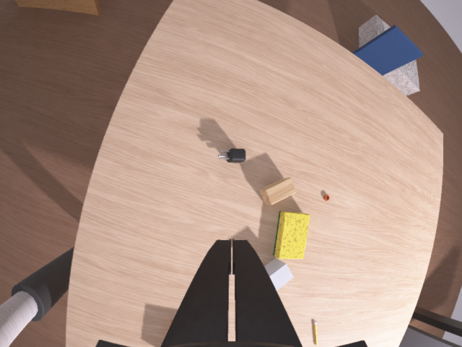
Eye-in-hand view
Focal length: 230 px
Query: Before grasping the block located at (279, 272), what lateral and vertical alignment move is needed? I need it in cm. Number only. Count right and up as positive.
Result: +9, -22
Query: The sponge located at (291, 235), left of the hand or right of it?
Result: right
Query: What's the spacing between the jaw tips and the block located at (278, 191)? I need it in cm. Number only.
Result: 32
